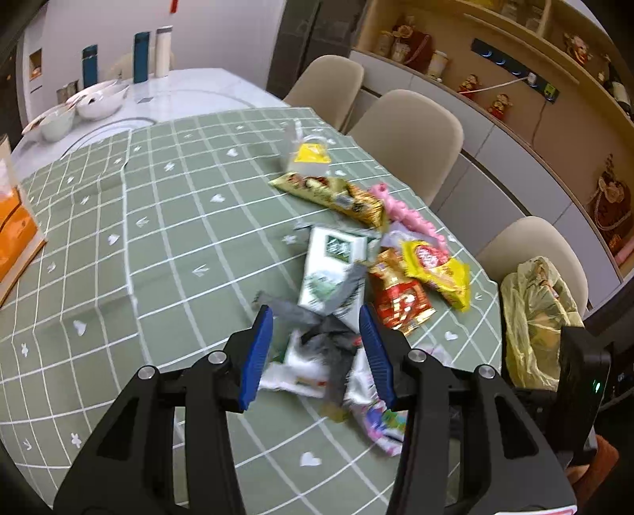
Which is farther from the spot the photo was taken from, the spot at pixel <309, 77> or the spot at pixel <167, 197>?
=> the spot at pixel <309, 77>
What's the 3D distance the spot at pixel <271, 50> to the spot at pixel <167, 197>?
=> approx. 1936mm
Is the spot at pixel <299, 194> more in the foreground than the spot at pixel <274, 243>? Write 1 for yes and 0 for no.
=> 0
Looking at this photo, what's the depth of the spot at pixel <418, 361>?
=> approx. 71mm
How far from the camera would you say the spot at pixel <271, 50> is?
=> approx. 1413mm
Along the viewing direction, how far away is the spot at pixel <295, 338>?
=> approx. 167mm
